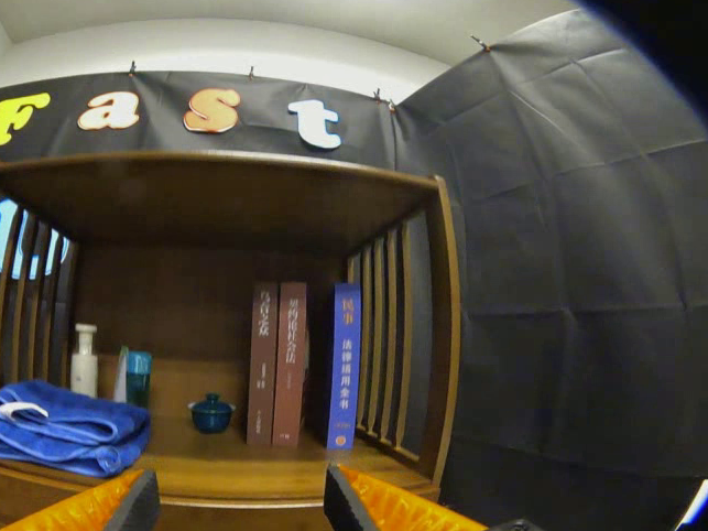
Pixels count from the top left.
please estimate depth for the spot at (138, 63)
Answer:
The spot at (138, 63) sits about 105.9 cm away.
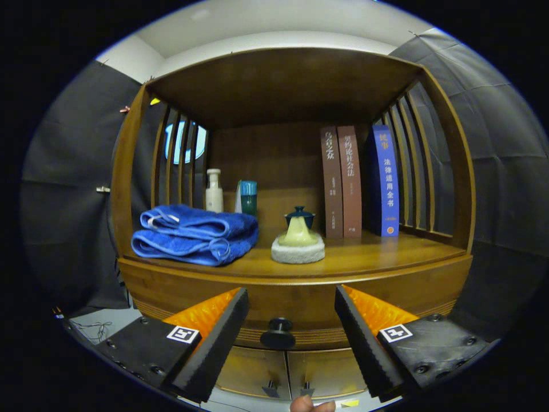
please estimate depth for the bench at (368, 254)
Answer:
The bench at (368, 254) sits about 22.5 cm away.
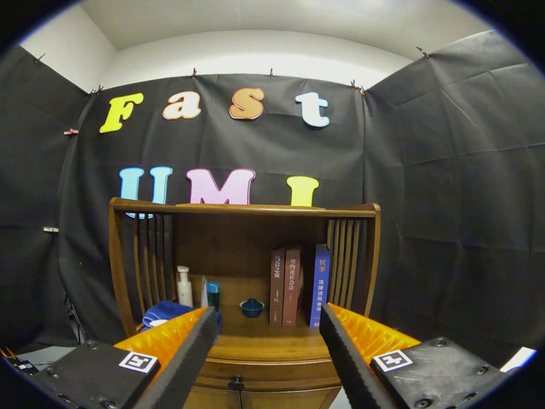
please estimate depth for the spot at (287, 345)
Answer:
The spot at (287, 345) sits about 44.1 cm away.
